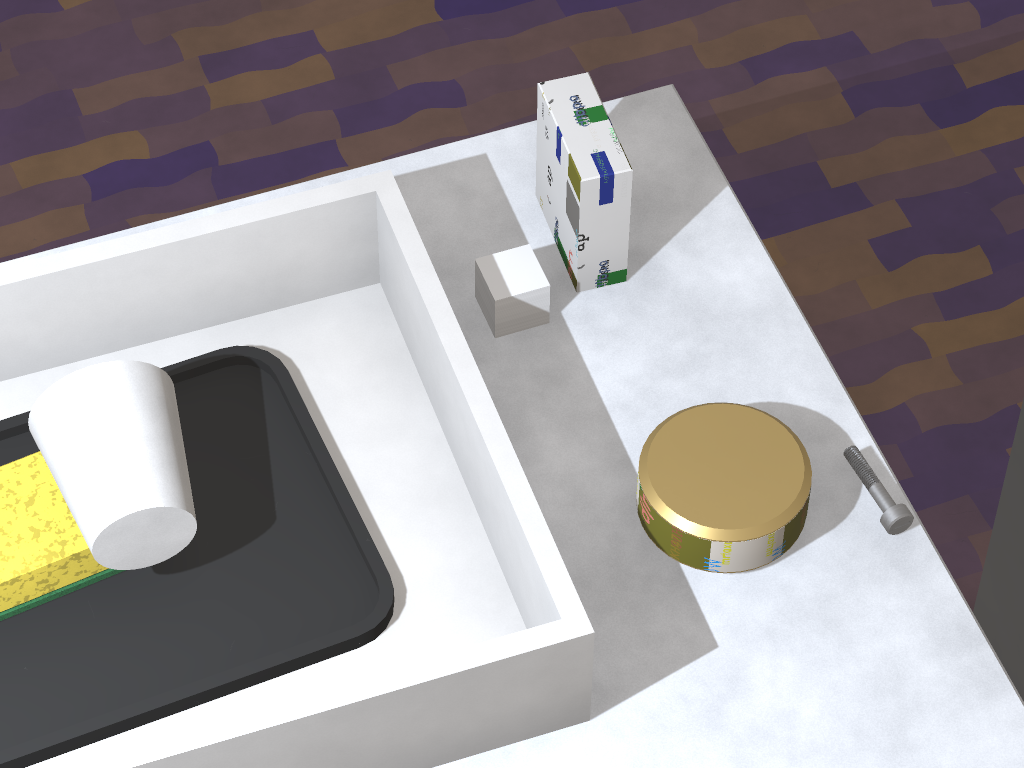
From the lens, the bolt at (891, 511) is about 5 ft away.
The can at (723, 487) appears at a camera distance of 5 ft.
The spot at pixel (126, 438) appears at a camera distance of 4 ft.
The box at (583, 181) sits 5 ft from the camera.
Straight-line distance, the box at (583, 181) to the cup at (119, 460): 1 ft.
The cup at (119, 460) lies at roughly 4 ft from the camera.
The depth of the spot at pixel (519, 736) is 4 ft.
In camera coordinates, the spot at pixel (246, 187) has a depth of 8 ft.
